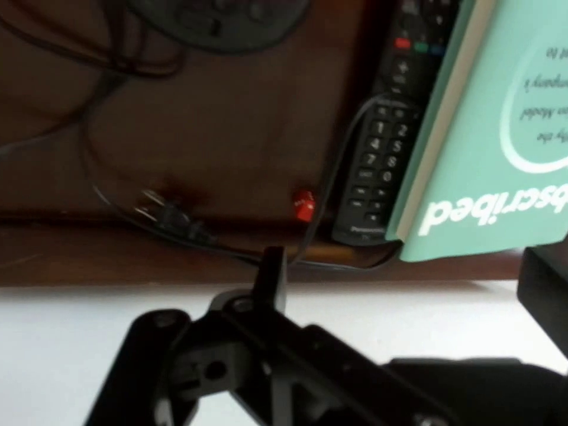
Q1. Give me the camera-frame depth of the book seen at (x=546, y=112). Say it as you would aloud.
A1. nine inches

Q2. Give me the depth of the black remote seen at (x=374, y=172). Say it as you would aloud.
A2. eleven inches

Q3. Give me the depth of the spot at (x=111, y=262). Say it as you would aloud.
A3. twelve inches

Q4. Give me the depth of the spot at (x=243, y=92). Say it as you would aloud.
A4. ten inches

